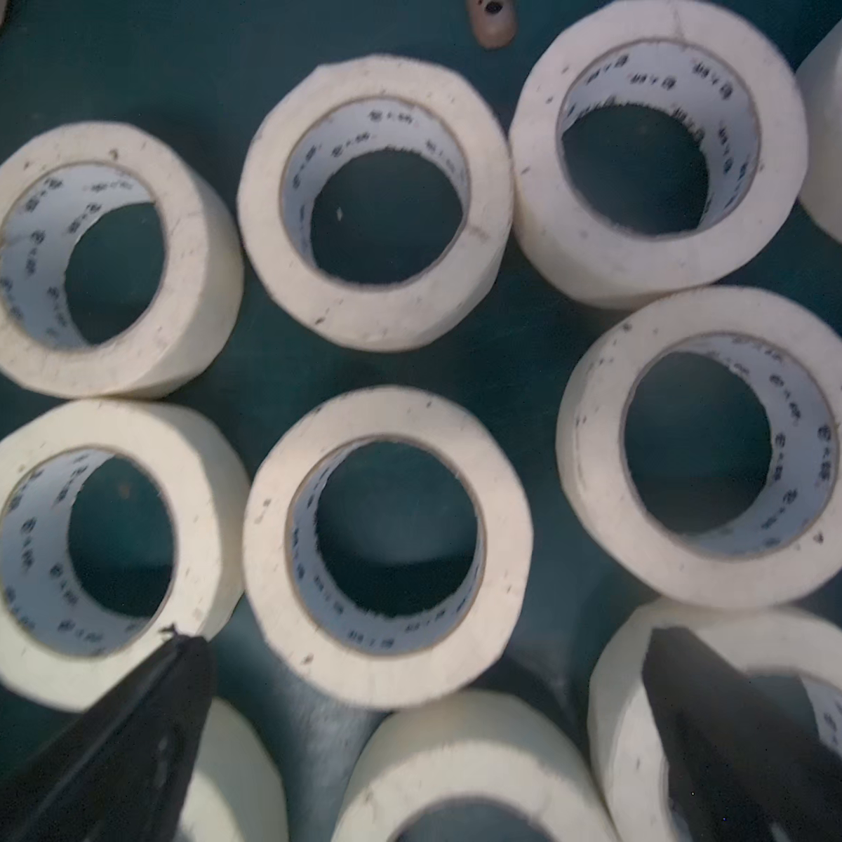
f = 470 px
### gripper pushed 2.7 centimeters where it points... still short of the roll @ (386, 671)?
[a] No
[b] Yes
[b]

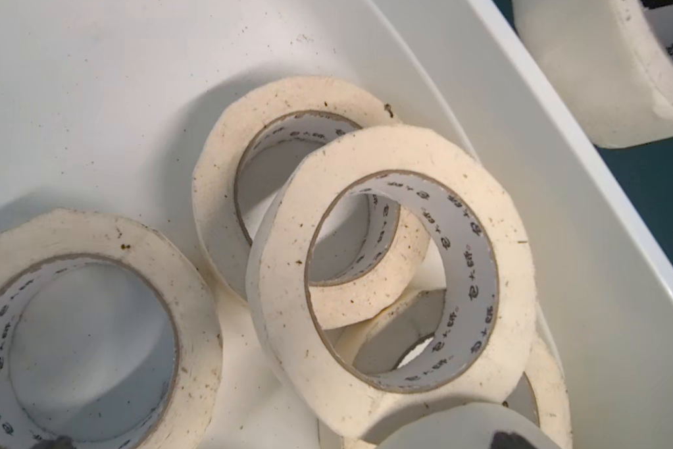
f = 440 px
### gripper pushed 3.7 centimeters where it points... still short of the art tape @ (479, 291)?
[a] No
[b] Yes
[b]

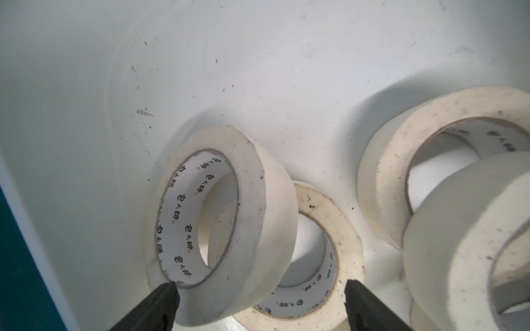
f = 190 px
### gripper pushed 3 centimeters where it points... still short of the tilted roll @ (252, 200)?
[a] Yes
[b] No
[b]

